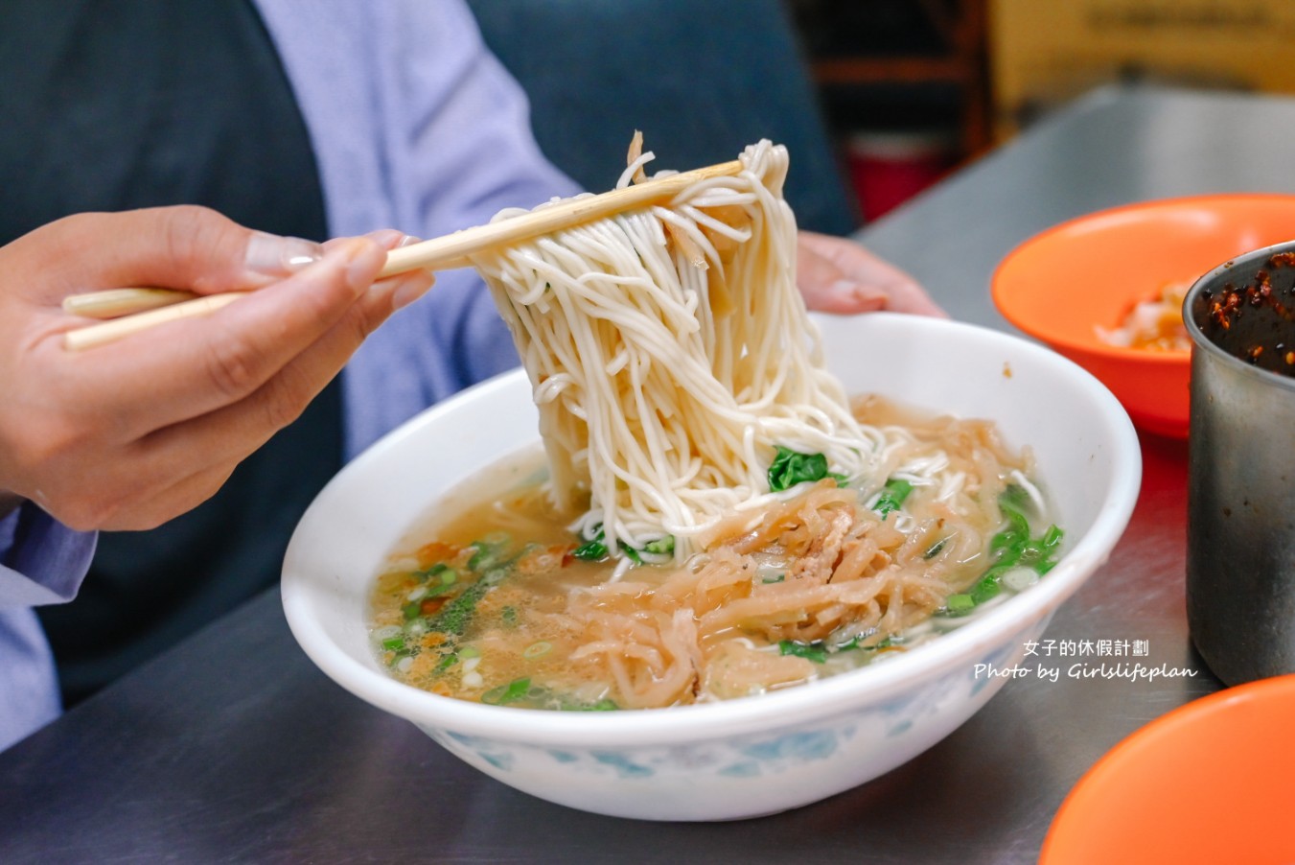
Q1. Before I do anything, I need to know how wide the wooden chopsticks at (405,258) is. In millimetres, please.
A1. 6

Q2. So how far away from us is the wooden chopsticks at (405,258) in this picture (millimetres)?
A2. 364

